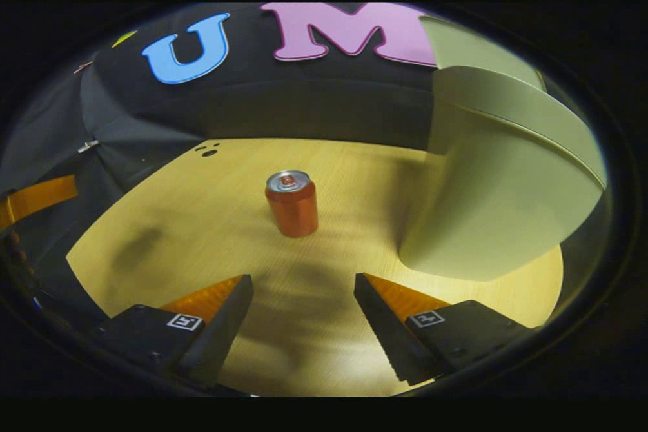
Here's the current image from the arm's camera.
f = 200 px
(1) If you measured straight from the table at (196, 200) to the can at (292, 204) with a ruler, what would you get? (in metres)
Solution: ~0.264 m.
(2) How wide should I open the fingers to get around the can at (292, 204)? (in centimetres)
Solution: ~6.0 cm.
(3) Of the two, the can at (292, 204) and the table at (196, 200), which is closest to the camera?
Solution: The can.
